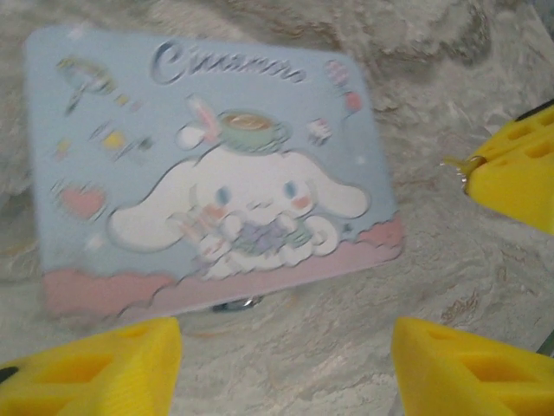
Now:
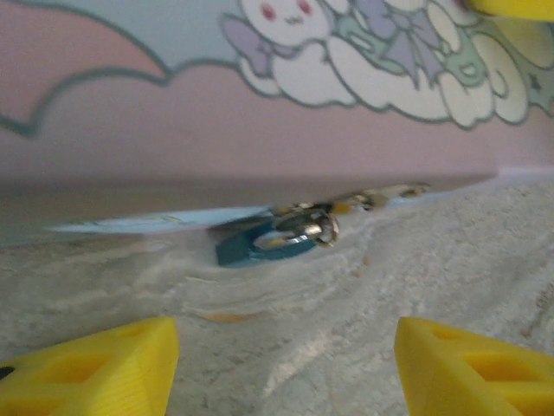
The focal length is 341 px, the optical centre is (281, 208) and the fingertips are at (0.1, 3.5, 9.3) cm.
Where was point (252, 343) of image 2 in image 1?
[221, 348]
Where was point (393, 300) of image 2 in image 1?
[314, 320]
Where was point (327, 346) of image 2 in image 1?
[267, 349]
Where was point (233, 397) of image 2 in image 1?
[211, 375]
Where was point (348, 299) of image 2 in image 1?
[281, 321]
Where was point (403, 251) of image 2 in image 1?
[322, 289]
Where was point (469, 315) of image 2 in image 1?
[376, 327]
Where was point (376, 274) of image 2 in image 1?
[301, 305]
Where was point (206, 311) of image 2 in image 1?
[194, 331]
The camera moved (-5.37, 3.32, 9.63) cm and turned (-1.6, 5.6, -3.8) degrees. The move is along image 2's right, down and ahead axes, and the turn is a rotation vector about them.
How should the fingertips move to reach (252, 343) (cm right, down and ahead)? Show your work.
Match in image 1: (221, 348)
Lens distortion: small
Corrected for the turn = (221, 348) rotated by (1.6, -5.6, 3.8) degrees = (178, 335)
Parallax in x = 178 - 252 = -74 px
Pixels from centre = 178 - 281 = -103 px
Depth = (focal length × move right - pixels from centre × move ahead) / parallax = (341 × (-5.37) - (-103) × 9.63) / (-74) = (-1831.17 - (-991.89)) / (-74) = -839.28 / (-74) = 11.3 cm
Right of the camera = (x - centre x) × depth / focal length = (252 - 281) × 11.3 / 341 = -1.0 cm
Down from the camera = (y - centre y) × depth / focal length = (343 - 208) × 11.3 / 341 = 4.5 cm
Offset = (right, down, depth) - fingertips = (-1.0, 4.5, 11.3) - (0.1, 3.5, 9.3) = (-1.1, 1.0, 2.0) cm
Between the fingers? maybe
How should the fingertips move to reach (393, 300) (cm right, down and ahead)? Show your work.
Match in image 1: (314, 320)
Lens distortion: small
Corrected for the turn = (314, 320) rotated by (1.6, -5.6, 3.8) degrees = (273, 310)
Parallax in x = 273 - 393 = -120 px
Pixels from centre = 273 - 281 = -8 px
Depth = (focal length × move right - pixels from centre × move ahead) / parallax = (341 × (-5.37) - (-8) × 9.63) / (-120) = (-1831.17 - (-77.04)) / (-120) = -1754.13 / (-120) = 14.6 cm
Right of the camera = (x - centre x) × depth / focal length = (393 - 281) × 14.6 / 341 = 4.8 cm
Down from the camera = (y - centre y) × depth / focal length = (300 - 208) × 14.6 / 341 = 3.9 cm
Offset = (right, down, depth) - fingertips = (4.8, 3.9, 14.6) - (0.1, 3.5, 9.3) = (4.7, 0.4, 5.3) cm
Between the fingers? no
